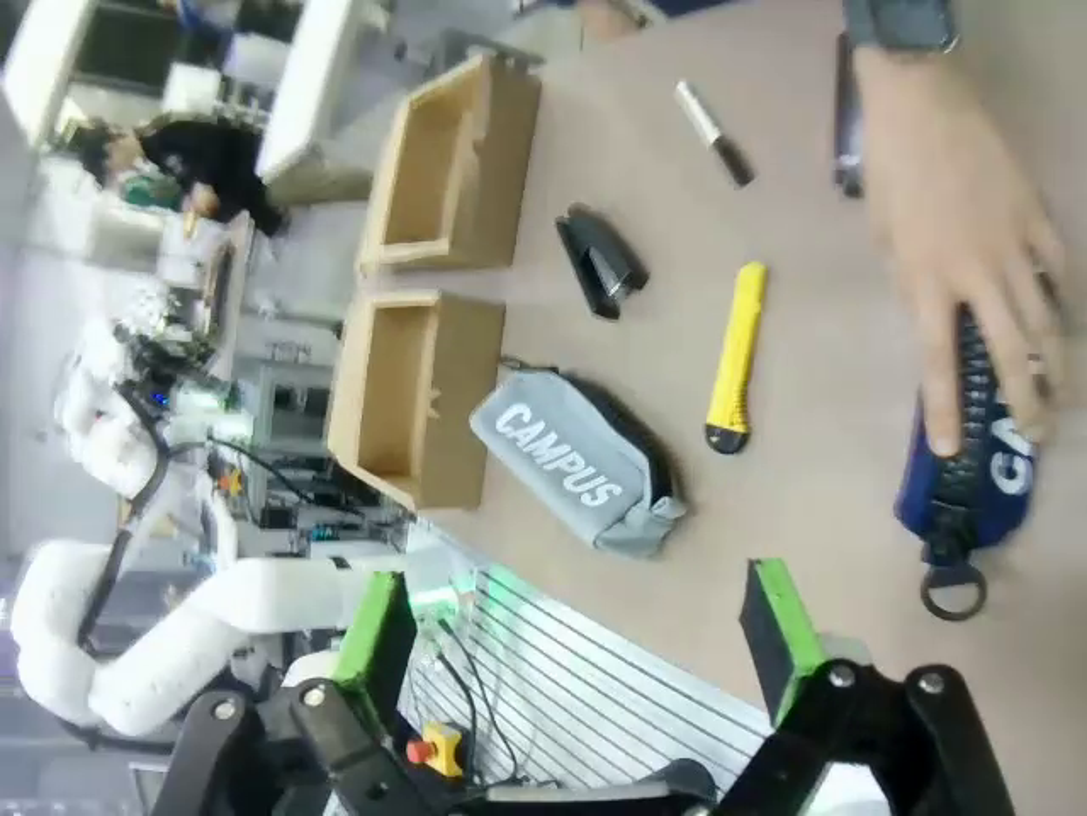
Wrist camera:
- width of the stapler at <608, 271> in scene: 5 centimeters
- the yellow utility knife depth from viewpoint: 45 centimeters
